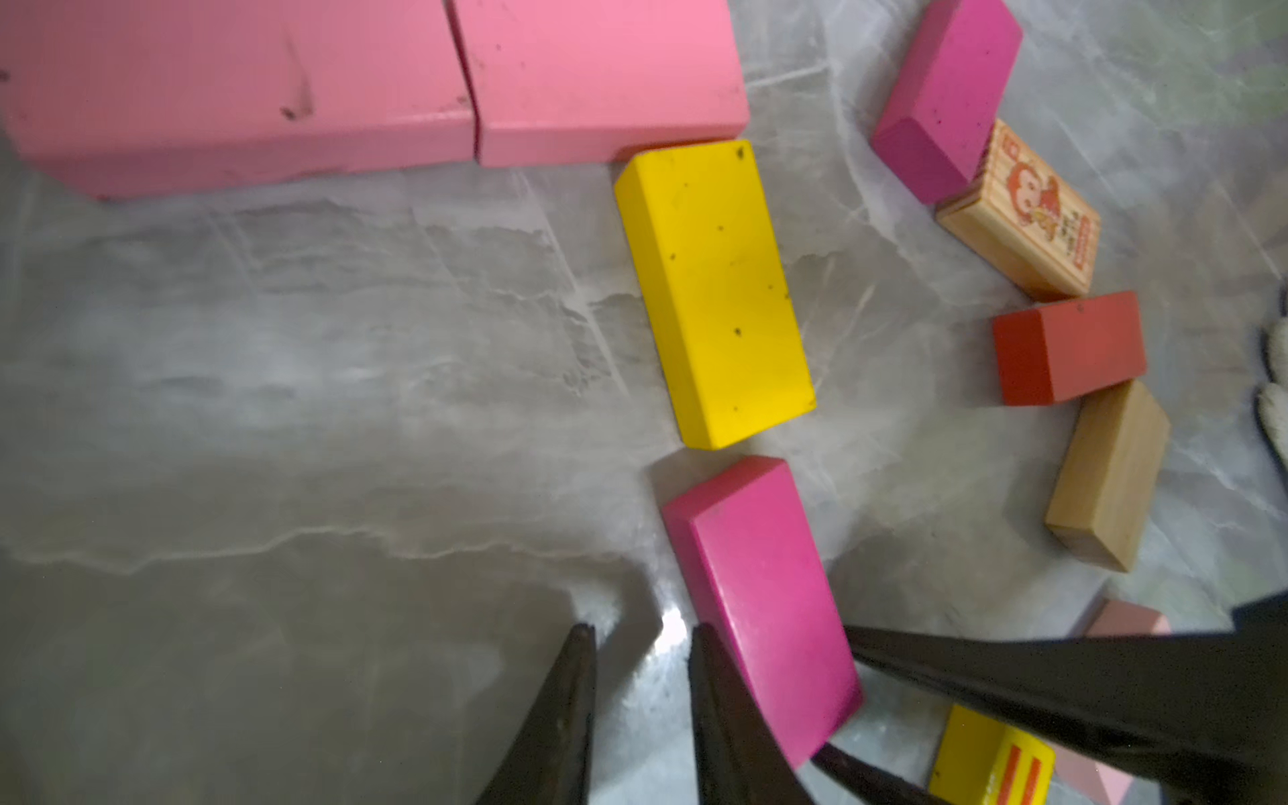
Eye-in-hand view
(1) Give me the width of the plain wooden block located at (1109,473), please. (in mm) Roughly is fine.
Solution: 33
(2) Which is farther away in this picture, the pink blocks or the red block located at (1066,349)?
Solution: red block
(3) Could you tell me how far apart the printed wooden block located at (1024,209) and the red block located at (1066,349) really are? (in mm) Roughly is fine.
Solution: 44
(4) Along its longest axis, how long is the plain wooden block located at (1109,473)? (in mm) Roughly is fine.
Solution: 64
